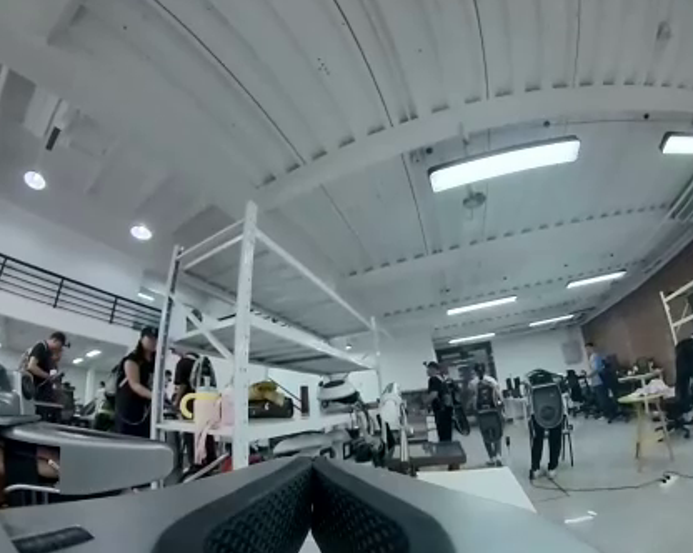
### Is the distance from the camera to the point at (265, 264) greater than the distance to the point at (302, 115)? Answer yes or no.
no

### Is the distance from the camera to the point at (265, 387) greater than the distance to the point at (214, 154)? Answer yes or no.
no

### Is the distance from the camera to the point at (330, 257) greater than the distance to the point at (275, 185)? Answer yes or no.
yes

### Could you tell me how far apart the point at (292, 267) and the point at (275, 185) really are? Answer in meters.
1.02

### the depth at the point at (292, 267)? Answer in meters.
1.35

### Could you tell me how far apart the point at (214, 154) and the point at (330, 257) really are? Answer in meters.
1.84

